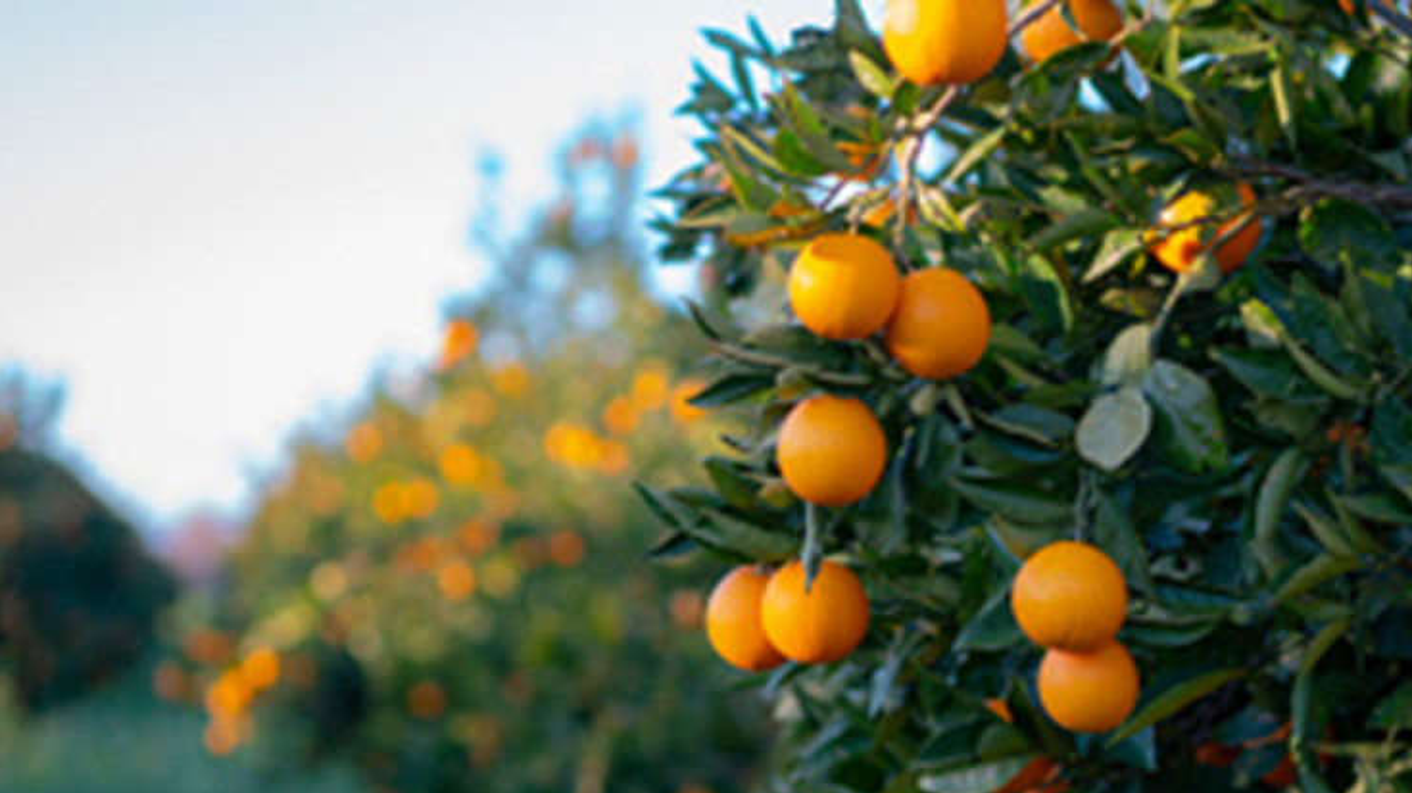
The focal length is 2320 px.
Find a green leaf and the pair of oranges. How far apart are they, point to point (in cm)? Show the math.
Green leaf: pixel (1176, 701), depth ≈ 142.5 cm
Pair of oranges: pixel (890, 306), depth ≈ 135.9 cm
Gap in the image plane ≈ 29.3 cm
Depth gap = 142.5 - 135.9 = 6.6 cm
Distance = sqrt(gap in the image plane^2 + depth gap^2) = sqrt(29.3^2 + 6.6^2) = 30.0 cm
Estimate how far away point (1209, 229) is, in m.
1.408
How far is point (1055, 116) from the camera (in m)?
1.455
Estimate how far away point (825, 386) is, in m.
1.419
